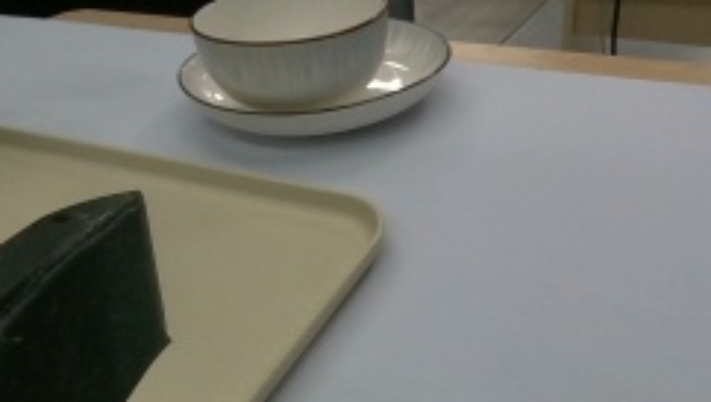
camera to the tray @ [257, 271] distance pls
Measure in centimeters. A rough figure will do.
29 centimeters

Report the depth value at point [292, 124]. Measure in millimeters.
376 millimeters

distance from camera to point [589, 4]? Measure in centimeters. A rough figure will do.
157 centimeters

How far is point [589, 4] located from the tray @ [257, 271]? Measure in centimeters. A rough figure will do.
152 centimeters

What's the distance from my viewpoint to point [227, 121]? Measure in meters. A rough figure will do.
0.39 meters

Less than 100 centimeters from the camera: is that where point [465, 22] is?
no

